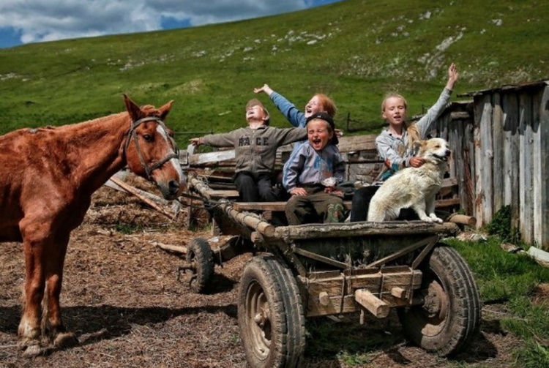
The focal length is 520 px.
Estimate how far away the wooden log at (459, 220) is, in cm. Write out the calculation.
Edges: (448, 217), (476, 222)
Physical size ≈ 24.7 cm
Size in the image = √((476 - 448)² + (222 - 217)²) = 28 px
Distance = focal length · physical size / size in the image = 520 · 24.7 / 28 = 458.7 cm
